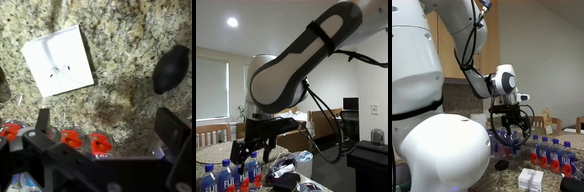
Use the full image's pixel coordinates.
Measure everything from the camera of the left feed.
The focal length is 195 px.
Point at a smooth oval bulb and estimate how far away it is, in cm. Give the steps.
Position in the image: (170, 70)
Opposite edges: (153, 70), (177, 86)
Size in the image = √((177 − 153)² + (86 − 70)²) = 29 px
Physical size ≈ 5.0 cm
Distance from the camera = focal length × physical size / size in the image = 195 × 5.0 / 29 = 33.6 cm
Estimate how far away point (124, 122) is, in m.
0.463
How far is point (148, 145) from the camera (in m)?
0.504
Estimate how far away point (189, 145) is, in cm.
9.7
